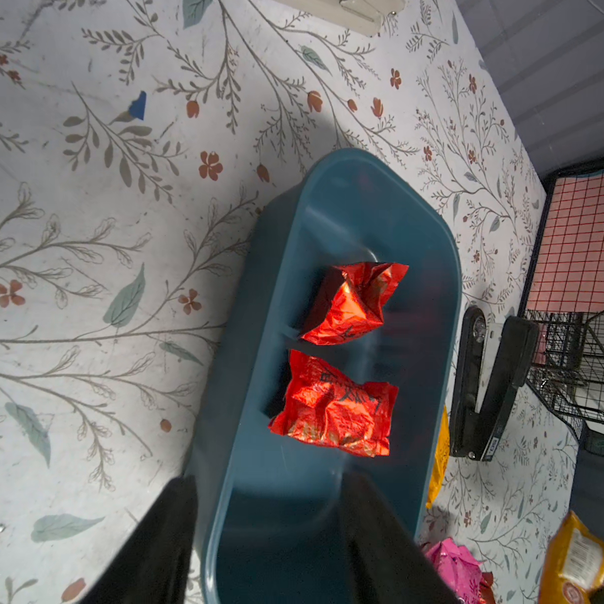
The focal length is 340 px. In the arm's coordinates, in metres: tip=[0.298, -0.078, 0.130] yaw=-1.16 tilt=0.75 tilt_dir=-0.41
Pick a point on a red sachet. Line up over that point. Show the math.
Red sachet: pixel (336, 411)
Spot straight below the gripper: (147, 401)
Error right in the picture ≈ 0.114 m
Error up in the picture ≈ -0.016 m
Picture right, in the arm's axes = (cos(yaw), sin(yaw)) = (cos(-1.16), sin(-1.16)) = (0.399, -0.917)
Picture up, in the arm's axes = (-sin(yaw), cos(yaw)) = (0.917, 0.399)
Move = error right * picture right + error up * picture up = 0.114 * (0.399, -0.917) + (-0.016) * (0.917, 0.399) = (0.031, -0.111) m
Target = tip + move = (0.298, -0.078) + (0.031, -0.111) = (0.329, -0.189) m
Distance to move = sqrt(0.031^2 + (-0.111)^2) = 0.115 m
Already lined up (within 0.02 m)? 0.115 >= 0.02, so no
